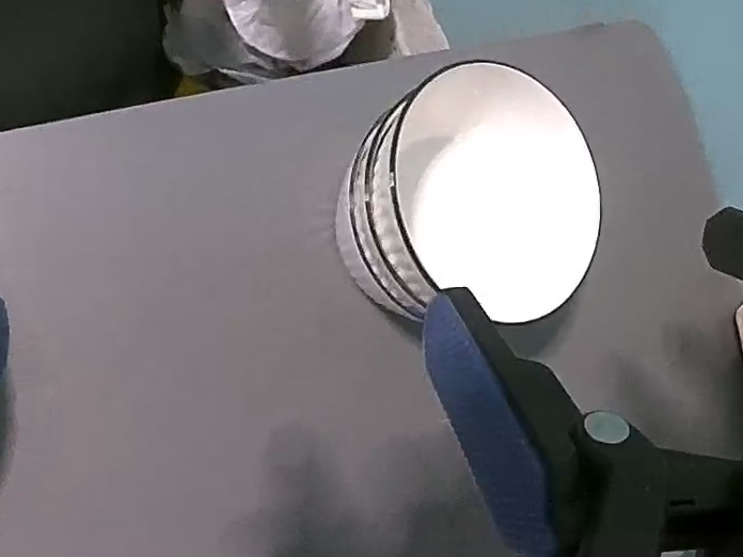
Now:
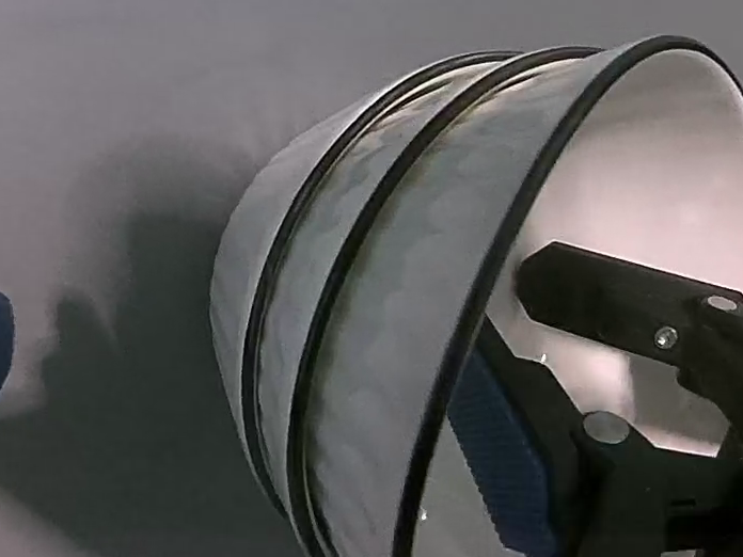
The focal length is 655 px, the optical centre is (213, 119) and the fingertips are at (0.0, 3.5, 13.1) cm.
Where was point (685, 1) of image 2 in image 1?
[595, 59]
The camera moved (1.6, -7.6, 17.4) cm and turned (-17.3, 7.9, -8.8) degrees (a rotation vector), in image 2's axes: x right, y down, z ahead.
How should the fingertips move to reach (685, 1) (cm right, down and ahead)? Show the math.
Match in image 1: (595, 59)
Lens distortion: too large to triangulate
Depth by eye ≈ 22.4 cm
Right of the camera ≈ 20.2 cm
Down from the camera ≈ -5.0 cm
From the fingertips = (right, down, depth) - fingertips = (20.2, -5.0, 22.4) - (0.0, 3.5, 13.1) = (20.2, -8.5, 9.3) cm
Between the fingers? no
